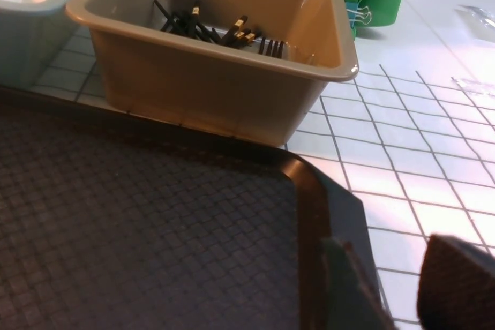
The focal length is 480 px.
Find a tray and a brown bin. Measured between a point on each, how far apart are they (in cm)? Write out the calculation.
Tray: at (61, 214), depth ≈ 30.8 cm
Brown bin: at (189, 82), depth ≈ 38.0 cm
Offset in the image plane ≈ 12.1 cm
Depth offset = 38.0 - 30.8 = 7.2 cm
Distance = sqrt(offset in the image plane^2 + depth offset^2) = sqrt(12.1^2 + 7.2^2) = 14.1 cm
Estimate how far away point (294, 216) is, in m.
0.341
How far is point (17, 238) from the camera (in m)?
0.285
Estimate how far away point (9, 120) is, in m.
0.380
